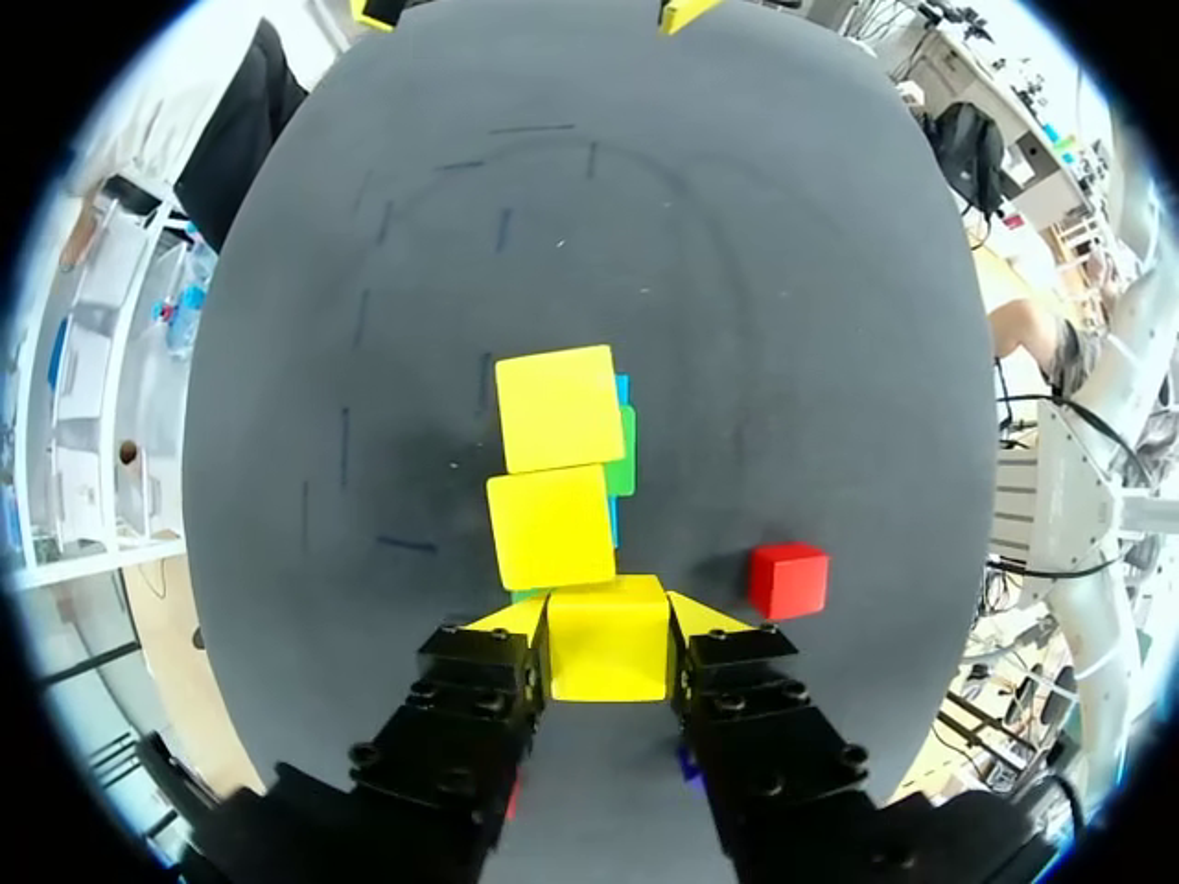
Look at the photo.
(1) Which border of the image, left or right, is nearer to the small red plastic cube seen at [787, 571]?
Solution: right
(2) If a fog effect that thickens with distance were added to this image, which of the small red plastic cube seen at [787, 571] or the yellow cube seen at [559, 396] would look more washed out?
Solution: the small red plastic cube
(3) Which side of the yellow cube seen at [559, 396] needs a block so the small red plastic cube seen at [787, 571] can't slide sideways into it, left or right, from the camera's view?
Solution: right
(4) Starting at the camera, which would the arm touch after the shorter straight move, the small red plastic cube seen at [787, 571] or the yellow cube seen at [559, 396]?
Solution: the yellow cube
